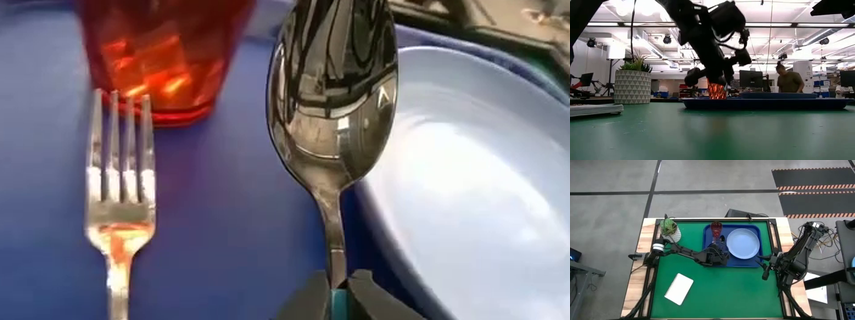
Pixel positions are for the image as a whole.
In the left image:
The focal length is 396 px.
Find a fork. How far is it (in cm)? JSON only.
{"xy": [118, 227], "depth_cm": 14.8}
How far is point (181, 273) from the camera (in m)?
0.149
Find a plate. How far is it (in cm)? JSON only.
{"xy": [490, 215], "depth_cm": 23.0}
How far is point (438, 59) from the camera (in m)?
0.257
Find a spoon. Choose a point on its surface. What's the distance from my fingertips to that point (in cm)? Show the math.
Where the fingertips would meet: at (335, 288), depth ≈ 11.0 cm
Spoon: at (333, 81), depth ≈ 10.7 cm
Ahead = object depth − fingertip depth = 10.7 − 11.0 = -0.3 cm
Right of the fingertips ≈ -0.1 cm
Down from the fingertips ≈ -5.7 cm
Straight-line distance = √(ahead² + right² + down²) = √((-0.3)² + (-0.1)² + (-5.7)²) = 5.7 cm
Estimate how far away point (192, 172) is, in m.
0.175
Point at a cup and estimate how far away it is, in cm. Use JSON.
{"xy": [163, 51], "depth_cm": 16.8}
